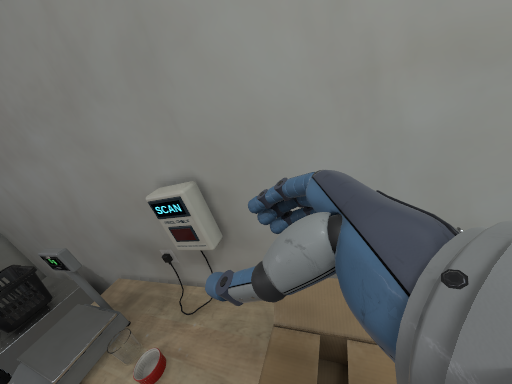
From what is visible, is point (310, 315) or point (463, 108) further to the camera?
point (310, 315)

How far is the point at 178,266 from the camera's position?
36.42 inches

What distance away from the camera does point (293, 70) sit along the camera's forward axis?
1.287ft

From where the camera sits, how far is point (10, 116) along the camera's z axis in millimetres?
780

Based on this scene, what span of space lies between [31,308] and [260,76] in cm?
179.6

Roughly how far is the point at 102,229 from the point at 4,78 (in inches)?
25.95

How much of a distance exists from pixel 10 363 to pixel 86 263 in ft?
1.695

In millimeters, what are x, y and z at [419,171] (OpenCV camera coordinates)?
(332, -42, 406)

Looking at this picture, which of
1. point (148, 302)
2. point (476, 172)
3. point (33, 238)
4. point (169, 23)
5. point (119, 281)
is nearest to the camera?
point (476, 172)

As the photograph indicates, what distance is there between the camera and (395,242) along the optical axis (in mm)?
57

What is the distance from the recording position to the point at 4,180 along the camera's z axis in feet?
3.580

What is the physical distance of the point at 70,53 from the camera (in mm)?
544

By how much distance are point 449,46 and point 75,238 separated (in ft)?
5.474

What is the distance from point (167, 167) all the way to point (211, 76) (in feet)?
1.038

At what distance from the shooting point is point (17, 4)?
0.524 m

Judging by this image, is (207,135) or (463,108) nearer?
(463,108)

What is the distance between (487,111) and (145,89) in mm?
710

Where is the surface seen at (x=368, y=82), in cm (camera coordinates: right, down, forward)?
(20.4, -19.8, 36.3)

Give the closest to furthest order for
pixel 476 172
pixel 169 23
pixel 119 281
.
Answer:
pixel 476 172 < pixel 169 23 < pixel 119 281

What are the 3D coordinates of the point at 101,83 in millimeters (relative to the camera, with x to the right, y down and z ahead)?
(-432, -303, 559)

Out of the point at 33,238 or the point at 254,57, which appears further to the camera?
the point at 33,238

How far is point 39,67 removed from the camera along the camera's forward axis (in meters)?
0.606

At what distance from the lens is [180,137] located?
561 millimetres
